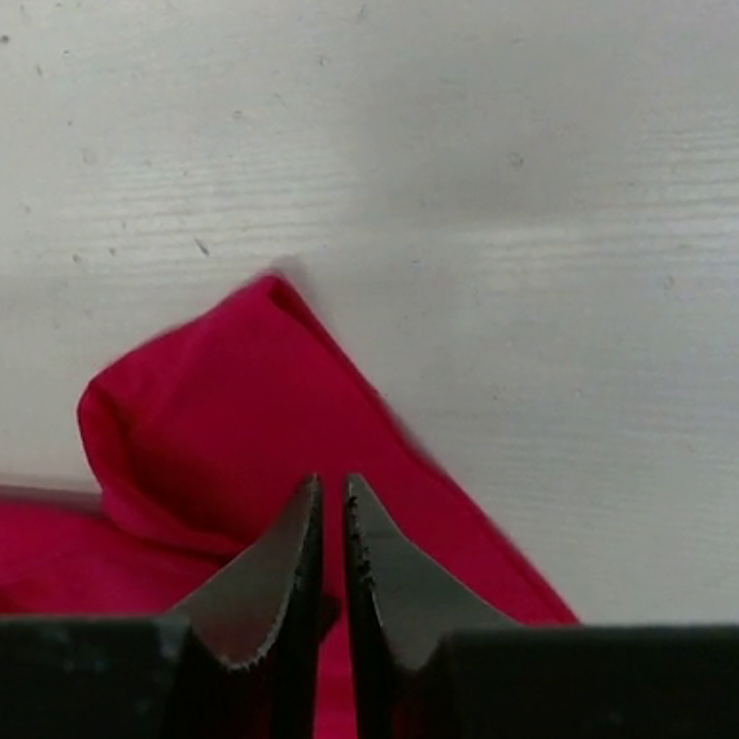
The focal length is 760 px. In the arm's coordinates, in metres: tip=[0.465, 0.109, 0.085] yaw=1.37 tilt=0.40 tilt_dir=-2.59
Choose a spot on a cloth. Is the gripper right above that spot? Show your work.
Cloth: at (204, 425)
Spot straight below the gripper: (410, 303)
Offset right in the picture ≈ -0.066 m
Offset up in the picture ≈ -0.053 m
Picture right, in the arm's axes = (cos(yaw), sin(yaw)) = (cos(1.37), sin(1.37)) = (0.199, 0.980)
Picture up, in the arm's axes = (-sin(yaw), cos(yaw)) = (-0.980, 0.199)
Move = offset right · picture right + offset up · picture up = -0.066 · (0.199, 0.980) + (-0.053) · (-0.980, 0.199) = (0.039, -0.075) m
Target = tip + move = (0.465, 0.109) + (0.039, -0.075) = (0.504, 0.034) m
Length of the move = √(0.039² + (-0.075)²) = 0.085 m
Lined up (within 0.02 m)? 0.085 ≥ 0.02, so no
